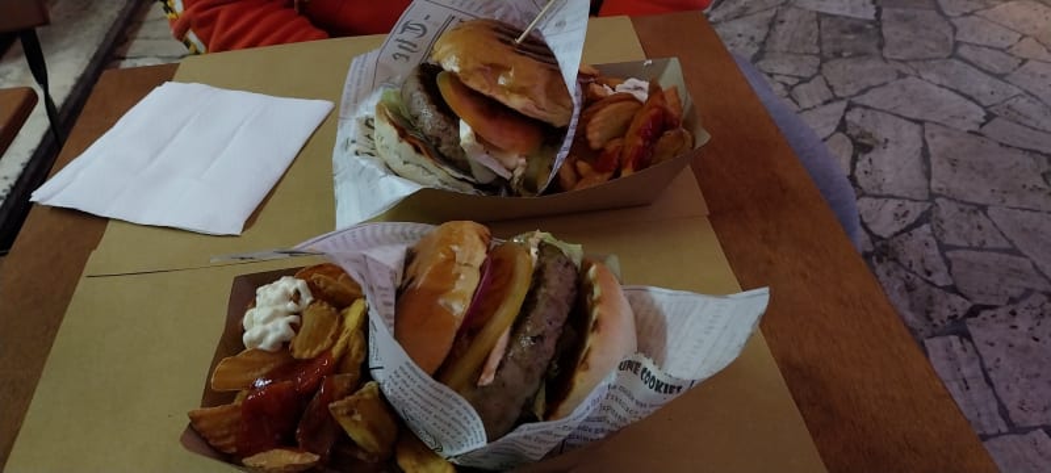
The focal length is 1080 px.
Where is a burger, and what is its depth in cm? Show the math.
Position in the image: (510, 322)
Endpoints: (400, 285), (620, 359)
Apparent size = sqrt((620 - 400)^2 + (359 - 285)^2) = 232 px
True size: about 10.9 cm
Distance from the camera = focal length * true size / apparent size = 1080 * 10.9 / 232 = 50.7 cm
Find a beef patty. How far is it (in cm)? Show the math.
Position in the image: (527, 343)
Endpoints: (490, 438), (566, 256)
Apparent size = sqrt((566 - 490)^2 + (438 - 256)^2) = 197 px
True size: about 9.1 cm
Distance from the camera = focal length * true size / apparent size = 1080 * 9.1 / 197 = 49.9 cm
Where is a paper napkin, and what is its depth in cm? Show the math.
Position in the image: (188, 159)
Endpoints: (30, 199), (330, 109)
Apparent size = sqrt((330 - 30)^2 + (199 - 109)^2) = 313 px
True size: about 20.9 cm
Distance from the camera = focal length * true size / apparent size = 1080 * 20.9 / 313 = 72.1 cm
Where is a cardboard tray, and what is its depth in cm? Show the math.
Position in the image: (570, 200)
Endpoints: (376, 218), (699, 118)
Apparent size = sqrt((699 - 376)^2 + (218 - 118)^2) = 338 px
True size: about 20.3 cm
Distance from the camera = focal length * true size / apparent size = 1080 * 20.3 / 338 = 64.9 cm
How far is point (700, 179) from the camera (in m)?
0.70
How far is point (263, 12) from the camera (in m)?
0.88
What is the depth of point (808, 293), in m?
0.61
